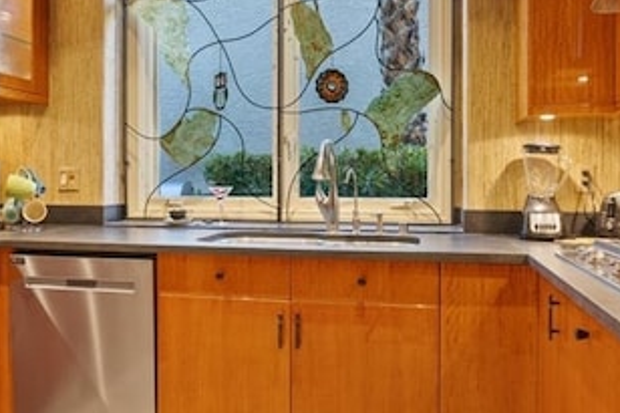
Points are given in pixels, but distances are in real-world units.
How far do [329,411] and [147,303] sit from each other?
736 millimetres

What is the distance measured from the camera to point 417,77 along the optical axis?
2800mm

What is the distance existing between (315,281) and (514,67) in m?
1.16

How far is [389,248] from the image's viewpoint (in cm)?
210

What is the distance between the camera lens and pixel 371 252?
6.85 feet

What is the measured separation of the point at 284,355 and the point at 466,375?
0.60 metres

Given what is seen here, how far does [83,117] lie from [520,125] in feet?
6.36

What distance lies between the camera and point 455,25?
2.77 metres

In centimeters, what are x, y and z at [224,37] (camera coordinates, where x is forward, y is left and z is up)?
(304, 41, 80)

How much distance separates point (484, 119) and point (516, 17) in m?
0.41

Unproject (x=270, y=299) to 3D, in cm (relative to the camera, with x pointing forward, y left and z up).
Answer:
(220, 14, -32)

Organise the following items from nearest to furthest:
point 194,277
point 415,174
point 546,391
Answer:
point 546,391 → point 194,277 → point 415,174

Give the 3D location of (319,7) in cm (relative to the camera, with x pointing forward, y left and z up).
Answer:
(293, -4, 91)

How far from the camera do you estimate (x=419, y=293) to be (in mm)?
2106

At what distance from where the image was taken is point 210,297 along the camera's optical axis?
2250mm

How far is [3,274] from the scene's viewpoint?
2.42m

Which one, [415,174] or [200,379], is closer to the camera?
[200,379]

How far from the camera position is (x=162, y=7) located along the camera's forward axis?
3080mm

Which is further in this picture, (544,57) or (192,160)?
(192,160)

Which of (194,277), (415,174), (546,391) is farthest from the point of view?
(415,174)

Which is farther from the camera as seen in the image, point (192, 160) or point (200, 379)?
point (192, 160)

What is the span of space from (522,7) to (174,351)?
176cm

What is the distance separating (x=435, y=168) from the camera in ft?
9.23
